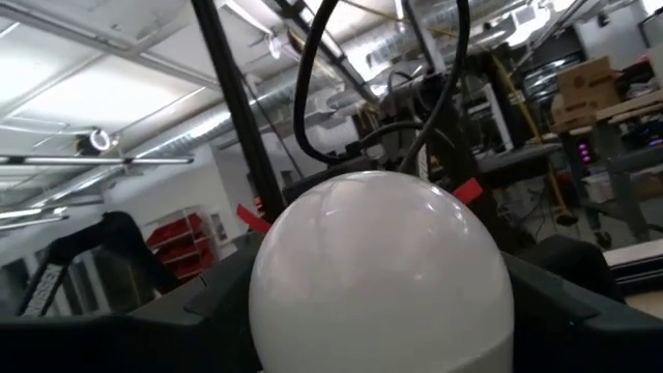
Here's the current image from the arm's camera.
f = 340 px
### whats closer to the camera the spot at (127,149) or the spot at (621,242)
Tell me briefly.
Pretty sure it's the spot at (621,242).

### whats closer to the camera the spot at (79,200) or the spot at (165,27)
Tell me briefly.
Pretty sure it's the spot at (165,27).

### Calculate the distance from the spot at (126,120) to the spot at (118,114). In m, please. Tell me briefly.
Estimated: 0.24 m.

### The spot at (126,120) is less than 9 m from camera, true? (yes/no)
Yes

